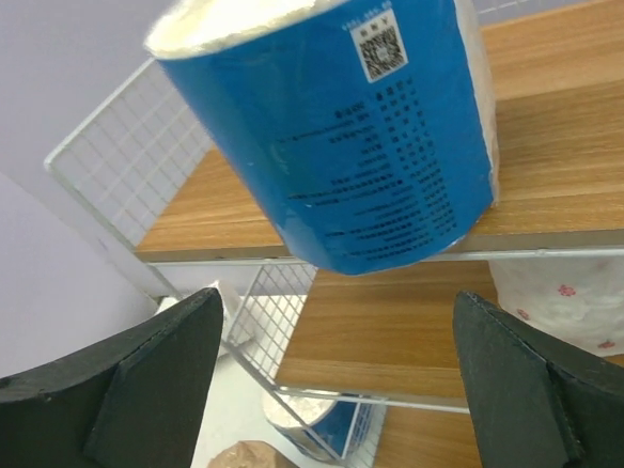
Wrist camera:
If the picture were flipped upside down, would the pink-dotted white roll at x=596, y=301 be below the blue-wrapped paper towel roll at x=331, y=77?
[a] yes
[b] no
b
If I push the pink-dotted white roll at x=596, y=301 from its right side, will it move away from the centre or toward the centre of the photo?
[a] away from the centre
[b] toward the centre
b
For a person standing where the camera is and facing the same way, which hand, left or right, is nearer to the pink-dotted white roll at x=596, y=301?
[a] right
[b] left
a
